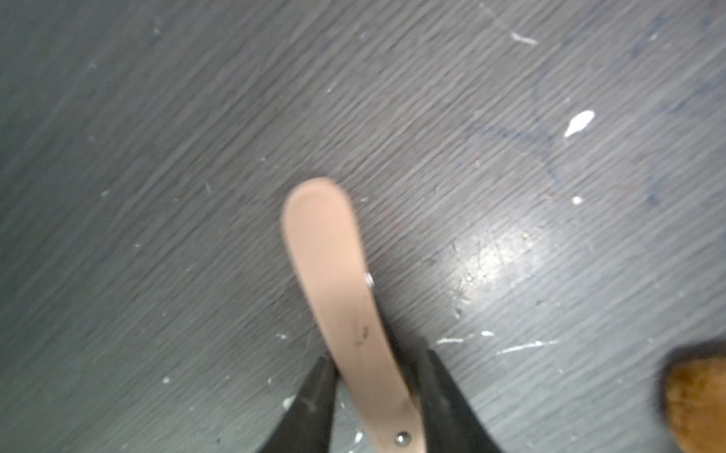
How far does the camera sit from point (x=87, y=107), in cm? roughly 8.3 centimetres
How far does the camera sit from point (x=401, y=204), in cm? roughly 8.3 centimetres
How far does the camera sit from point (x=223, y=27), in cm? roughly 7.7 centimetres
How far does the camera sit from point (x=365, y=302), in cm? roughly 8.3 centimetres
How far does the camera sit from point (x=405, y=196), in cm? roughly 8.2 centimetres
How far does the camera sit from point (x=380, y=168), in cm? roughly 8.1 centimetres
